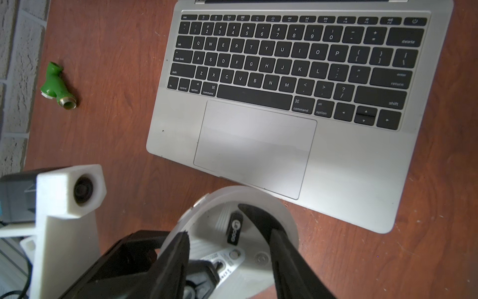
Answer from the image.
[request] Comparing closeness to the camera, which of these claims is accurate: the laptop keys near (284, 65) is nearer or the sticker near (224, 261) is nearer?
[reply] the sticker is nearer
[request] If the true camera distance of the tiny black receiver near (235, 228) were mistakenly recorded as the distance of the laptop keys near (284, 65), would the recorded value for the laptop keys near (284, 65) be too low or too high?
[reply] too low
